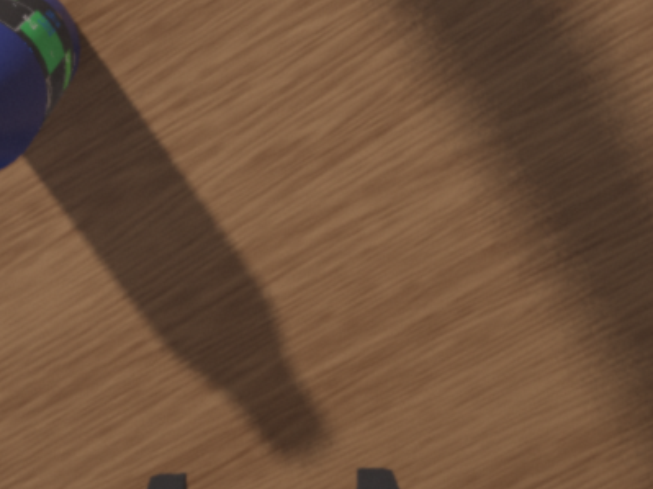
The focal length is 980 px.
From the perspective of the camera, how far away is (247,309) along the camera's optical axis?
1.434 ft

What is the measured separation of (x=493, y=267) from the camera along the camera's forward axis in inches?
17.25

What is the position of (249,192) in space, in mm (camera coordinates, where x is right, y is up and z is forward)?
(-33, 22, 415)

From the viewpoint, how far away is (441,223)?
1.403ft

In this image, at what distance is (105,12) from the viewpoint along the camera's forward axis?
15.01 inches

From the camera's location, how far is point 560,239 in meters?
0.435

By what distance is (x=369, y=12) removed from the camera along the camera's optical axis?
0.390 metres

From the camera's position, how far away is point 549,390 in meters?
0.466

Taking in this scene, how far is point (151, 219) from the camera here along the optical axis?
41.6 cm

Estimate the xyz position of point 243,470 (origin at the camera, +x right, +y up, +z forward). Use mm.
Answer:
(-41, -110, 471)

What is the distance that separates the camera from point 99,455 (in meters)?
0.461
